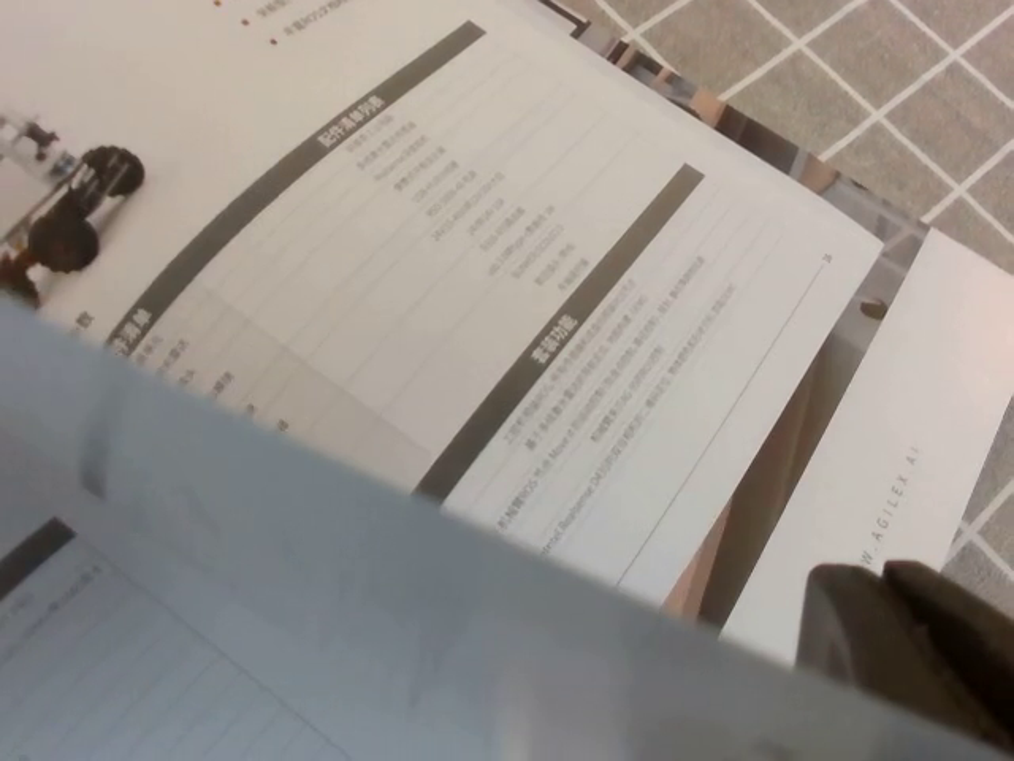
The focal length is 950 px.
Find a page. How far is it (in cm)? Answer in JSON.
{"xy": [881, 495], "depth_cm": 27.7}
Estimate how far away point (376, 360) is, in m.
0.252
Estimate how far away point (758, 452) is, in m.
0.268
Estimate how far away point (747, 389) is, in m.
0.271
